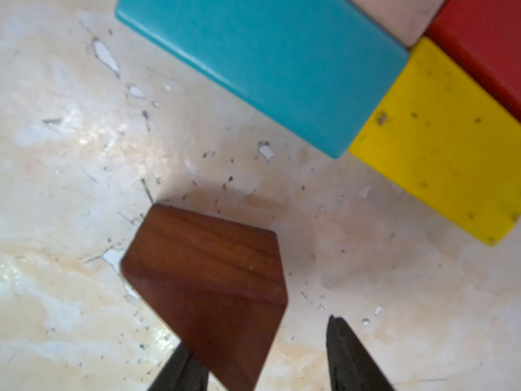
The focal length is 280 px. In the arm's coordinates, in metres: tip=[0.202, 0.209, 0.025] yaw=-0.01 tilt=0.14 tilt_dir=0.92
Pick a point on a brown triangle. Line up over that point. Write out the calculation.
Brown triangle: at (209, 281)
Going straight down, the gripper lands at: (264, 296)
Error right in the image ≈ -0.016 m
Error up in the image ≈ 0.030 m
Image right, in the arm's axes = (cos(yaw), sin(yaw)) = (cos(-0.01), sin(-0.01)) = (1.000, -0.010)
Image up, in the arm's axes = (-sin(yaw), cos(yaw)) = (0.010, 1.000)
Move = error right × image right + error up × image up = -0.016 × (1.000, -0.010) + 0.030 × (0.010, 1.000) = (-0.016, 0.030) m
Target = tip + move = (0.202, 0.209) + (-0.016, 0.030) = (0.186, 0.239) m
Length of the move = √((-0.016)² + 0.030²) = 0.034 m
Lined up before the move (within 0.02 m)? 0.034 ≥ 0.02, so no
